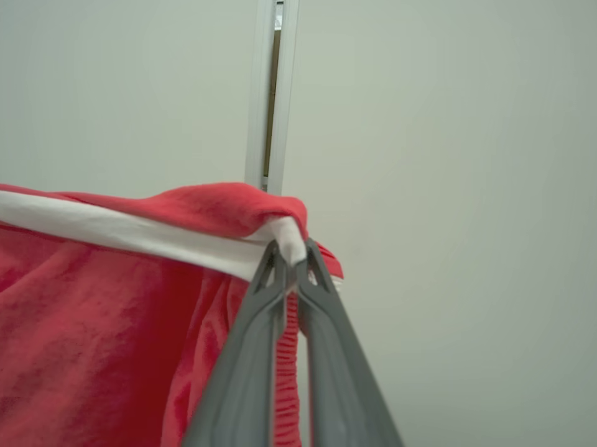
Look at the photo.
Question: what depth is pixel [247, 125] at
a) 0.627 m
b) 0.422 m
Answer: a) 0.627 m

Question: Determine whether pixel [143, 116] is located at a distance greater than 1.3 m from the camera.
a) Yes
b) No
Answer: b) No

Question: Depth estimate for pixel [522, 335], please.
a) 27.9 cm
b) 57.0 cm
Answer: b) 57.0 cm

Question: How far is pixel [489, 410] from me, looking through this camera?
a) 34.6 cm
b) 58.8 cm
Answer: b) 58.8 cm

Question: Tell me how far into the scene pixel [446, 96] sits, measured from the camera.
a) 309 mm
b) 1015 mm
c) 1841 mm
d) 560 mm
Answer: d) 560 mm

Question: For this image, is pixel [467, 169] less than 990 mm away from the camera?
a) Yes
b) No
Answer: a) Yes

